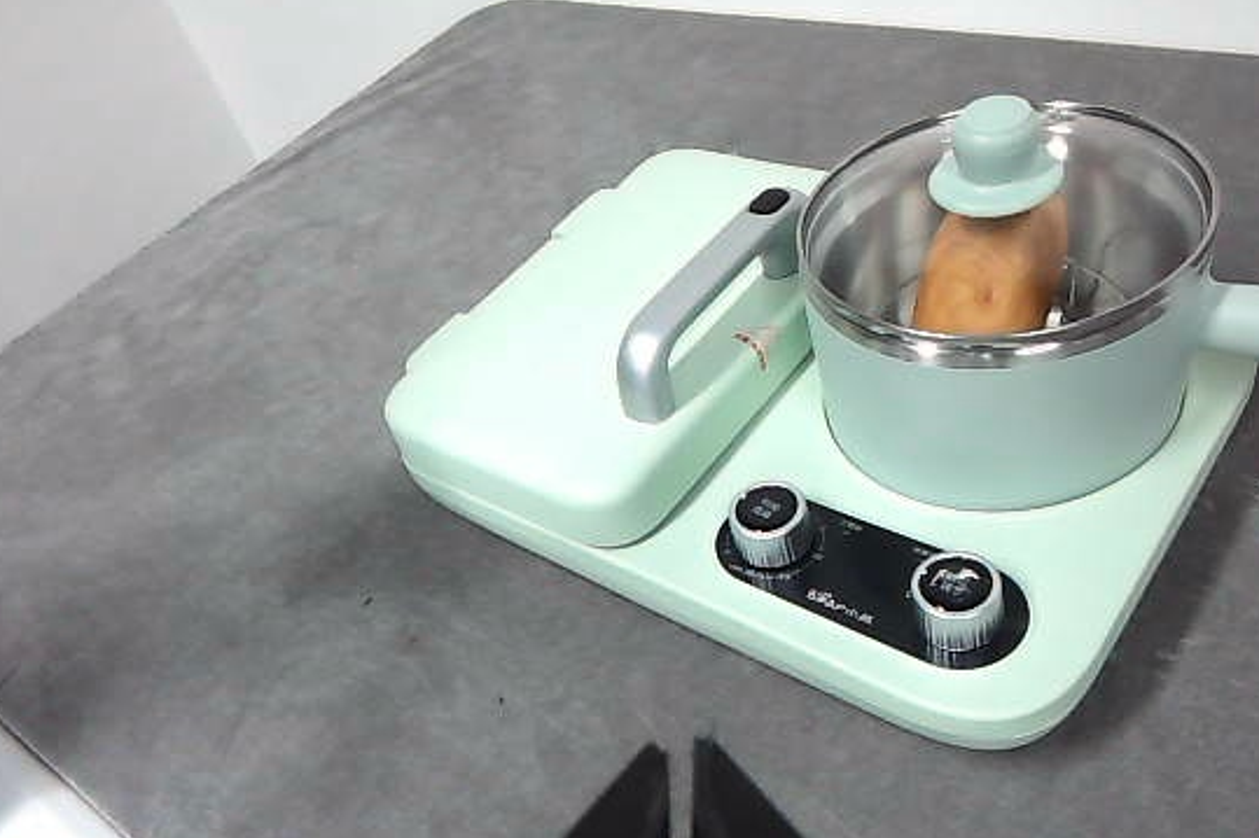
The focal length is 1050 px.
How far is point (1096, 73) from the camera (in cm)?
73.5
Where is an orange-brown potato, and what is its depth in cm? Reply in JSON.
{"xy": [991, 274], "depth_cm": 40.7}
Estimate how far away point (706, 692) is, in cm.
47.3
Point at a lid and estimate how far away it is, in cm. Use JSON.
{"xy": [503, 411], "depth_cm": 49.5}
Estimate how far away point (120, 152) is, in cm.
146.5
